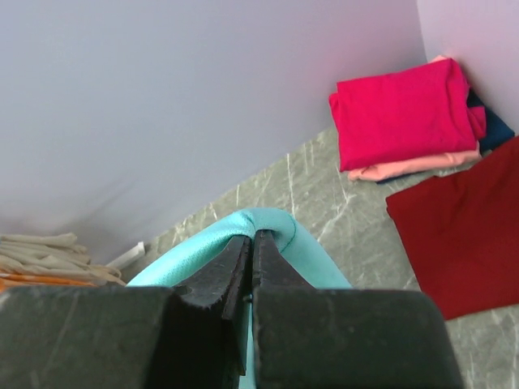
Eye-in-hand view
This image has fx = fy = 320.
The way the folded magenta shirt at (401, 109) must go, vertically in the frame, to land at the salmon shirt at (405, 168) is down.
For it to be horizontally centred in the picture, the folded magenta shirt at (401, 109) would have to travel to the left.
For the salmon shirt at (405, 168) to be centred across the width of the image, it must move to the left.
